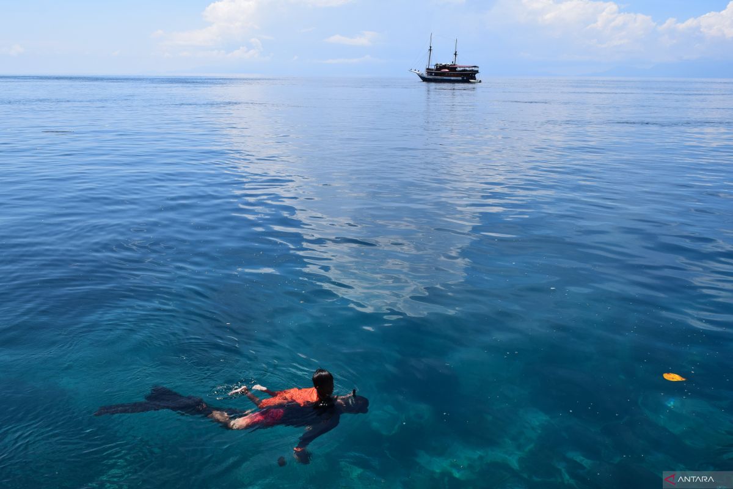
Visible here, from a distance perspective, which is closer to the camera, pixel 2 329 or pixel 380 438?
pixel 380 438

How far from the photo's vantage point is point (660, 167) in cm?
2866

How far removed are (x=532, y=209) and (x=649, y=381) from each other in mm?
11397

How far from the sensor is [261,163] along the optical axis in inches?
1164

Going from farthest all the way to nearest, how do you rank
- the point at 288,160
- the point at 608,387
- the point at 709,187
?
the point at 288,160, the point at 709,187, the point at 608,387

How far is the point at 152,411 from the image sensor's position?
8.11 metres

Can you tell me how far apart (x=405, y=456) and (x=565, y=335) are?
4885 mm

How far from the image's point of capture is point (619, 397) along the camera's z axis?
348 inches

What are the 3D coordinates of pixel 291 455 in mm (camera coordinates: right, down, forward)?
(-1093, 3075, 7523)

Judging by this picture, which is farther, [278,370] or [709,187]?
[709,187]

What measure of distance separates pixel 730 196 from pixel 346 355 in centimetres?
2014

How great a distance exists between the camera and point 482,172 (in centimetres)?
2719

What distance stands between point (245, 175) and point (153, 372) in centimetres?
1819

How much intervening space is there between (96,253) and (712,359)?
15.5 meters

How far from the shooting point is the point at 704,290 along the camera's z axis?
12594 millimetres

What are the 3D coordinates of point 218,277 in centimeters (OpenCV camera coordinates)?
(-383, 85, 1335)

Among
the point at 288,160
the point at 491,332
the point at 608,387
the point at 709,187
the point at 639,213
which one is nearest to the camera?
the point at 608,387

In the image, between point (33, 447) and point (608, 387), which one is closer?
point (33, 447)

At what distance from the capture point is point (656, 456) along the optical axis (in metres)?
7.54

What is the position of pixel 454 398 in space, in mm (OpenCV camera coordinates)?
(1504, 2647, 8836)

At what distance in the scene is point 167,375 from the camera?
29.9 ft

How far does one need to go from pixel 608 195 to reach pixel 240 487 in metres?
20.0

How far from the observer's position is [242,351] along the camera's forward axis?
32.6ft
